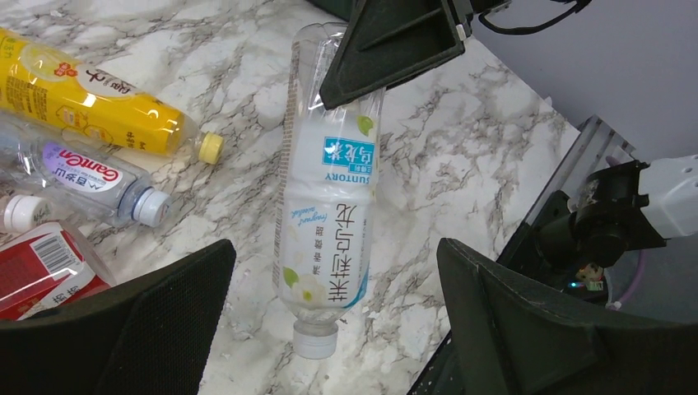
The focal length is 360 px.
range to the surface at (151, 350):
3.4 inches
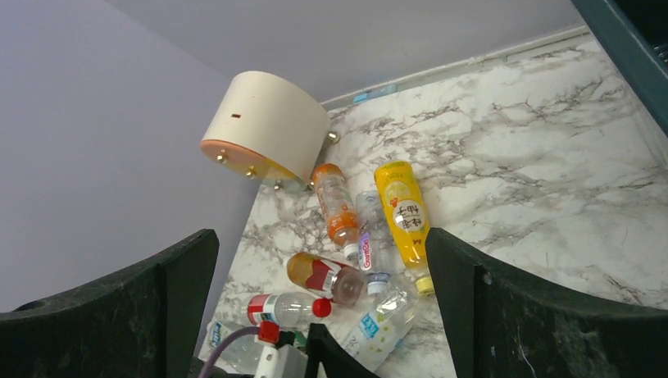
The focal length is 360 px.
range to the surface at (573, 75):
19.9 inches
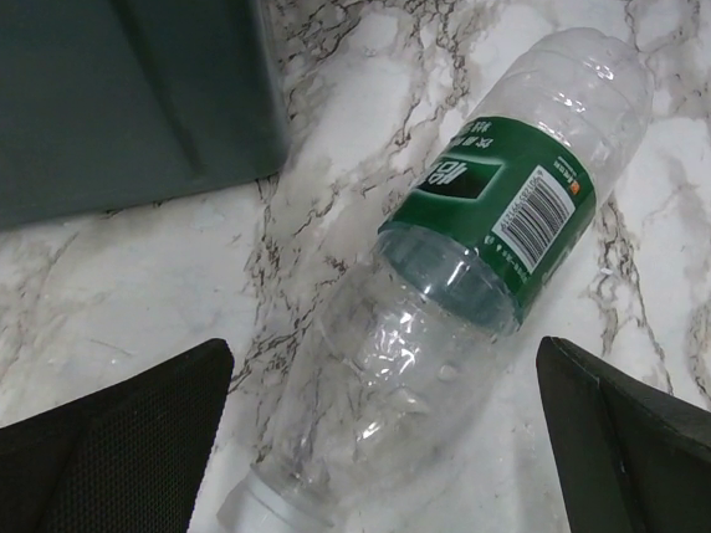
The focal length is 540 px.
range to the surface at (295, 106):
11.0 inches
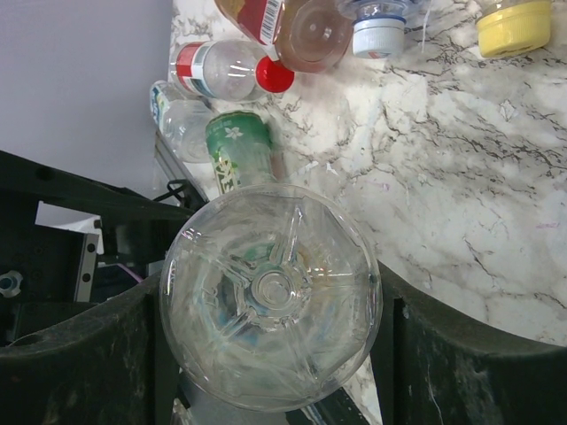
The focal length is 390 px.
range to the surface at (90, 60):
26.2 inches
